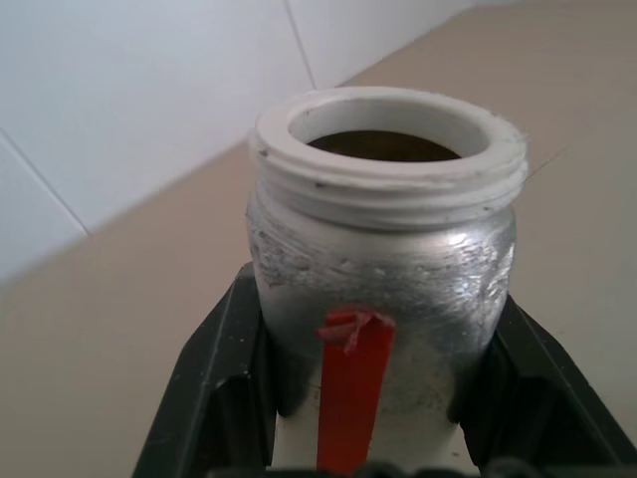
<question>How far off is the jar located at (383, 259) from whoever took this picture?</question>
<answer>About 5.2 cm.</answer>
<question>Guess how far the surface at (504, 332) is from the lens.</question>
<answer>It's about 6.6 cm away.</answer>
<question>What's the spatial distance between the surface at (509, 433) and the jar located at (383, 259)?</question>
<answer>It comes to 3.8 cm.</answer>
